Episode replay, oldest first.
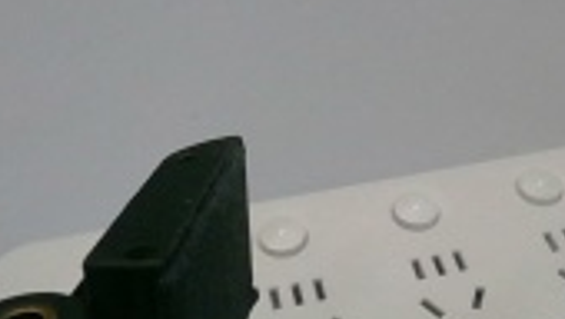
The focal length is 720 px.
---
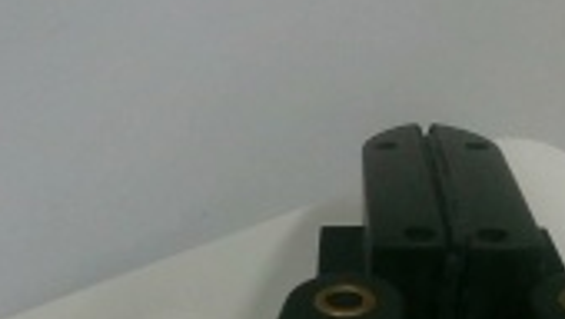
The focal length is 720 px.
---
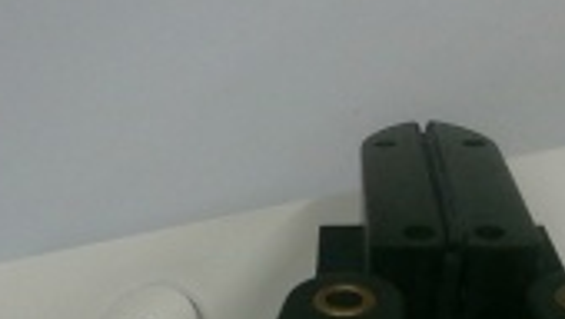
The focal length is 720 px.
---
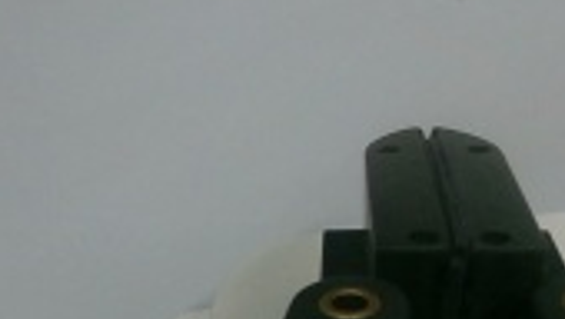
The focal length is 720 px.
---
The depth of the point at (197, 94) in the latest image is 20 cm.
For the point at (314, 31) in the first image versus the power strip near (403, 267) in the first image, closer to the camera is the power strip near (403, 267) in the first image.
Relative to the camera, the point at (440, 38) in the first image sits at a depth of 35 cm.
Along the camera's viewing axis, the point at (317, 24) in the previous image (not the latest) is 17 cm out.
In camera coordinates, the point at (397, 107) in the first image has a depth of 31 cm.
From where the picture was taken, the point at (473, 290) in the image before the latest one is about 8 cm away.
